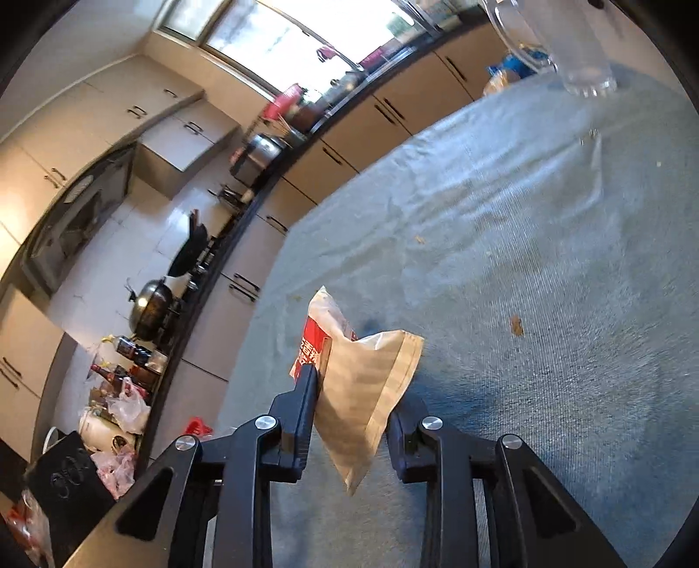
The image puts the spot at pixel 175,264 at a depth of 1.09 m.
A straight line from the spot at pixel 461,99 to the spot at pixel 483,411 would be 1.28 m long.
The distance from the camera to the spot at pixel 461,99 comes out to 0.85 m.
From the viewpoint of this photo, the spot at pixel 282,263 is 0.47 m away.
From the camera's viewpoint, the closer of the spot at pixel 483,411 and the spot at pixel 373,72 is the spot at pixel 483,411.
